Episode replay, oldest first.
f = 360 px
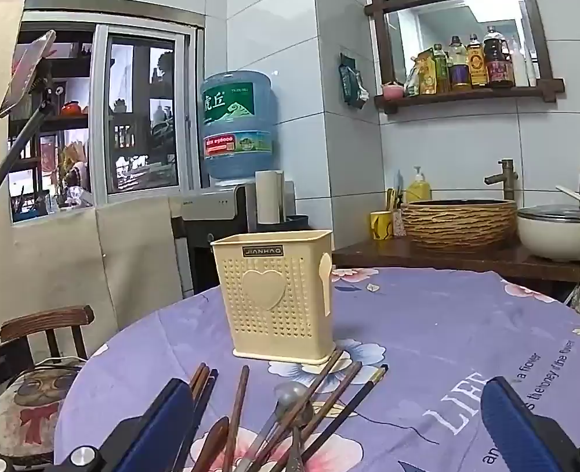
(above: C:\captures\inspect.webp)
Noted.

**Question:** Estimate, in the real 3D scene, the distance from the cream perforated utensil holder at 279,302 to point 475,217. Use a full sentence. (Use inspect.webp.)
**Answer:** The actual distance between the cream perforated utensil holder at 279,302 and point 475,217 is close to 70.8 centimeters.

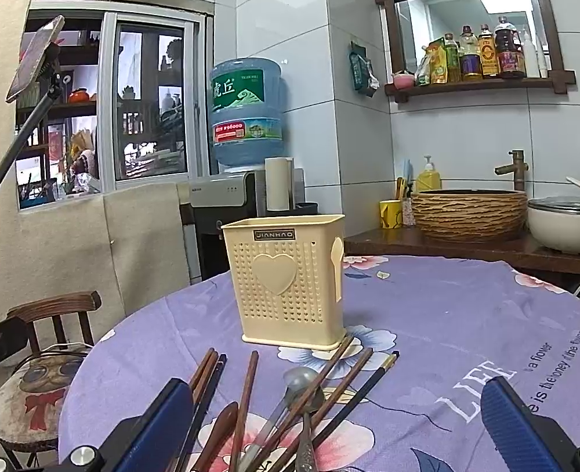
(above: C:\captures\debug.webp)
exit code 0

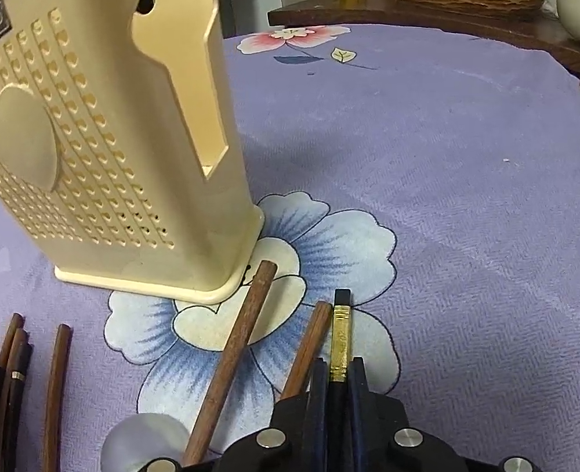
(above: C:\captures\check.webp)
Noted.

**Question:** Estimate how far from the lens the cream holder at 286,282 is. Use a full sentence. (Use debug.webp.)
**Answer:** The image puts the cream holder at 286,282 at a depth of 41.5 centimeters.

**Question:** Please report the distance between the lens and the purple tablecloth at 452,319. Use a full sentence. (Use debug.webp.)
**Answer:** The purple tablecloth at 452,319 appears at a camera distance of 43.5 centimeters.

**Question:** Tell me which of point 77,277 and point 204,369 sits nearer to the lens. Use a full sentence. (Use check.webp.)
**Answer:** Checking point 77,277 against point 204,369, the one with less depth is point 204,369.

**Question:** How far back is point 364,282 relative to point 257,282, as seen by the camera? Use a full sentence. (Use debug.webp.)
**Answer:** Point 364,282 is farther from the camera than point 257,282 by 22.4 centimeters.

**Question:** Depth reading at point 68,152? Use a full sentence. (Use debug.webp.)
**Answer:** Relative to the camera, point 68,152 sits at a depth of 111.3 centimeters.

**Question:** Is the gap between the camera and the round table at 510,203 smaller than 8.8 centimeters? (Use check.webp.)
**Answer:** No

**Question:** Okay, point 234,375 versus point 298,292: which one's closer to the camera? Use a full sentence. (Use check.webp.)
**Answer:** Between point 234,375 and point 298,292, the lens is nearest to point 234,375.

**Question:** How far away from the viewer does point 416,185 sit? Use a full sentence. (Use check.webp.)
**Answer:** Seen from the camera, point 416,185 lies at a depth of 18.5 centimeters.

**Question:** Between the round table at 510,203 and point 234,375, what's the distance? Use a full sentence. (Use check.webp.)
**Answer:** The straight-line distance between the round table at 510,203 and point 234,375 is 15.9 centimeters.

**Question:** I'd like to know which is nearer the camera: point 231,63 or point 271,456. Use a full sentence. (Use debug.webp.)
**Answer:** Of point 231,63 and point 271,456, nearest the camera position is point 271,456.

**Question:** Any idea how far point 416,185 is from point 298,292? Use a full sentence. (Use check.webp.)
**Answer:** The real-world distance between point 416,185 and point 298,292 is approximately 8.9 centimeters.

